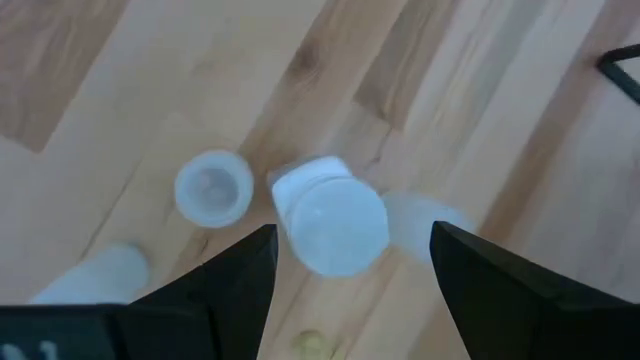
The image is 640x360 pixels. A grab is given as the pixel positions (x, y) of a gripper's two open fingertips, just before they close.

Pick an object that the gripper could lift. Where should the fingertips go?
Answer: [[220, 112], [222, 253]]

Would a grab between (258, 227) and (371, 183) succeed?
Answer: Yes

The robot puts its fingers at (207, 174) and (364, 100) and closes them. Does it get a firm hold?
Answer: No

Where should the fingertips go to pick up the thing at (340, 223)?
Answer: [[276, 263], [362, 152]]

